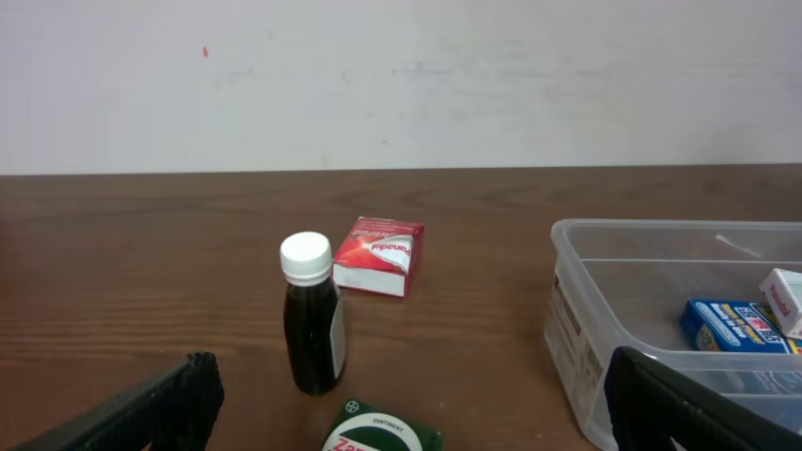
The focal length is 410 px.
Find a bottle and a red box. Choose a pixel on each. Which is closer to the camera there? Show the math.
Bottle: pixel (313, 306), depth ≈ 24.9 cm
Red box: pixel (377, 256), depth ≈ 36.7 cm
Depths: 24.9 < 36.7
Closer to the camera: bottle
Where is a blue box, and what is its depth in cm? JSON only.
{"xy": [731, 326], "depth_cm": 29.5}
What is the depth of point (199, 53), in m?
0.52
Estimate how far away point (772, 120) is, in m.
0.62
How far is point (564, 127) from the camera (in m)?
0.60
